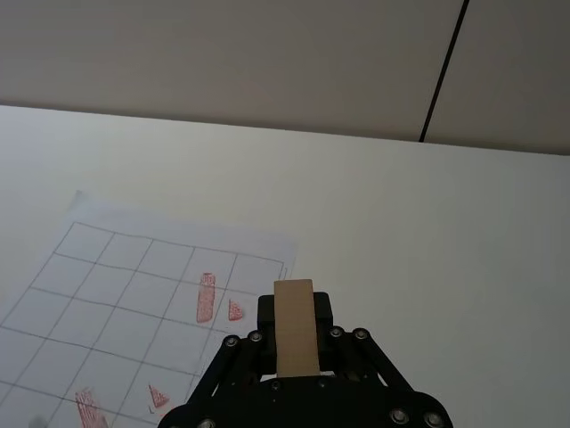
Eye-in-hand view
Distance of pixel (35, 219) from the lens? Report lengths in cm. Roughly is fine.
33cm
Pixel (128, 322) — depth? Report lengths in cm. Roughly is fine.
27cm
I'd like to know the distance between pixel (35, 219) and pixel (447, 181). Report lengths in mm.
396mm
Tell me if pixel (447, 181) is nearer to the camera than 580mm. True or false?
True
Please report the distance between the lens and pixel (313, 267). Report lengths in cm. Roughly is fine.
29cm
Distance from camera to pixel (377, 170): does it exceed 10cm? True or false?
True
